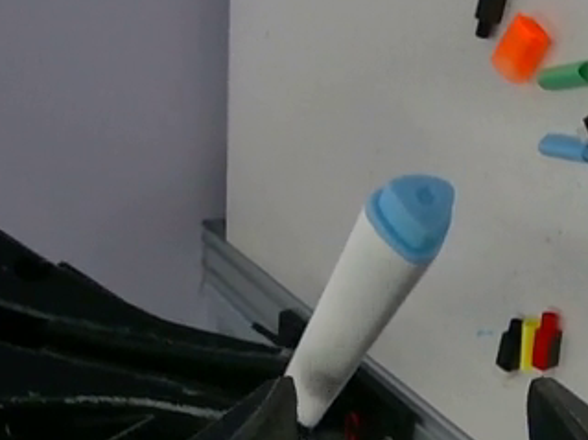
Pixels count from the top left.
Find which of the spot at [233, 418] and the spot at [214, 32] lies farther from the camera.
It's the spot at [214, 32].
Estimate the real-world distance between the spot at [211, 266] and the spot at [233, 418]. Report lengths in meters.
Around 0.749 meters, point to point.
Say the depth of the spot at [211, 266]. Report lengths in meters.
It's roughly 0.860 meters from the lens.
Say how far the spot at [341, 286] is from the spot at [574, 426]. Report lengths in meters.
Best guess: 0.044 meters.
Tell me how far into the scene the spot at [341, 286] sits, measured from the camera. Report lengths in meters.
0.117 meters from the camera.
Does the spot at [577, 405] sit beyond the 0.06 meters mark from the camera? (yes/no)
yes
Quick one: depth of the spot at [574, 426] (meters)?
About 0.110 meters.
